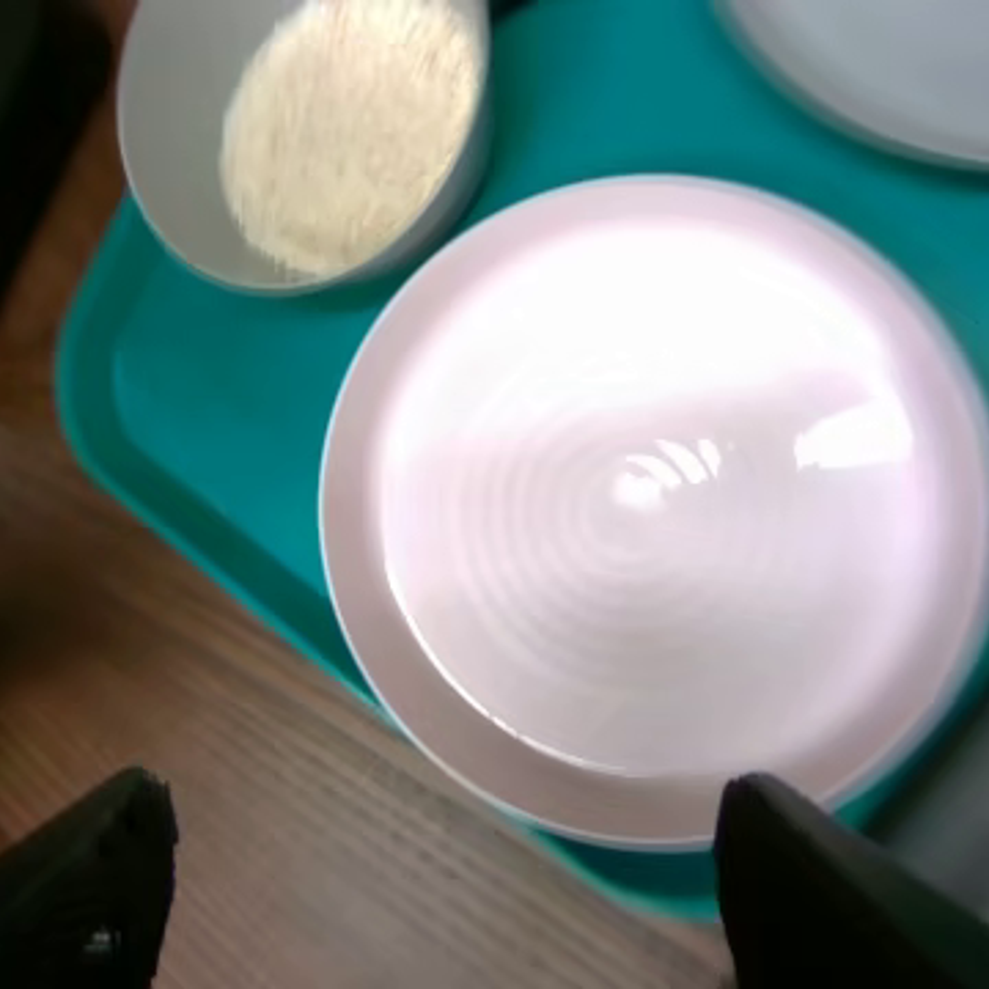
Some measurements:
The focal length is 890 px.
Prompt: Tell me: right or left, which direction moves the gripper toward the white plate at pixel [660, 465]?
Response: right

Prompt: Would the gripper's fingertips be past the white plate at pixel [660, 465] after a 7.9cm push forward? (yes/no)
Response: no

